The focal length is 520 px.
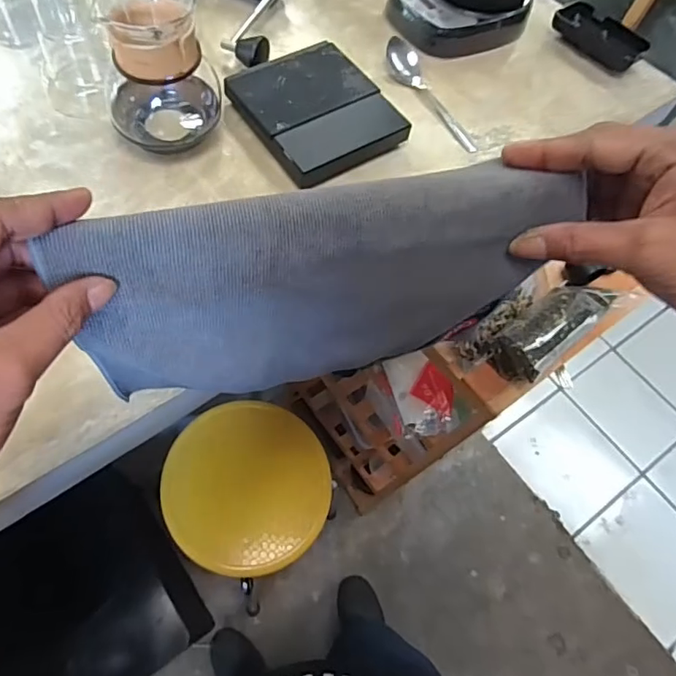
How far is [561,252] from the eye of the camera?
29.6 centimetres

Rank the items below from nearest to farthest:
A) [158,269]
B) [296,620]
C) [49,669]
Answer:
1. [158,269]
2. [49,669]
3. [296,620]

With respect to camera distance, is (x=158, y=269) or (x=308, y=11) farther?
(x=308, y=11)

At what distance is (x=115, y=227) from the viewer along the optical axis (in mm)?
231

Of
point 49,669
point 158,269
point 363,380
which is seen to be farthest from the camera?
point 363,380

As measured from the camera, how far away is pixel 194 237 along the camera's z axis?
0.24 meters

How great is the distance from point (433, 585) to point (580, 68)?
1.22 metres

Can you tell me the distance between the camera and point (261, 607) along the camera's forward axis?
1.30m

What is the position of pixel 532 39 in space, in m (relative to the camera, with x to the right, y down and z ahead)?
(0.232, -0.365, 0.651)

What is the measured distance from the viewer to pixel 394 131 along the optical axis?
51.5cm

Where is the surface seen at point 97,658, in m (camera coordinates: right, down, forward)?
(-0.389, 0.512, 0.814)

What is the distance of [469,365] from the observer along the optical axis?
0.67 meters

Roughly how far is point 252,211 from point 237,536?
824 mm

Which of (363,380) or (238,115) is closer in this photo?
(238,115)

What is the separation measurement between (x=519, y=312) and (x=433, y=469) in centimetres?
96.4

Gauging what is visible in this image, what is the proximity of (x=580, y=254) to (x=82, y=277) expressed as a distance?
252mm

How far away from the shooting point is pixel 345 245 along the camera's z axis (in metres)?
0.27

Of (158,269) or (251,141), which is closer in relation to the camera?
(158,269)

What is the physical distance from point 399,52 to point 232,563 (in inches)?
33.30

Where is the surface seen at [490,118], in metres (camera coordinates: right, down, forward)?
(0.163, -0.242, 0.584)

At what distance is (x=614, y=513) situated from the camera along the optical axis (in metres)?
1.57

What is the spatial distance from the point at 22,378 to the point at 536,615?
1.54 m

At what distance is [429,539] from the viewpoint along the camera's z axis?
1.45m
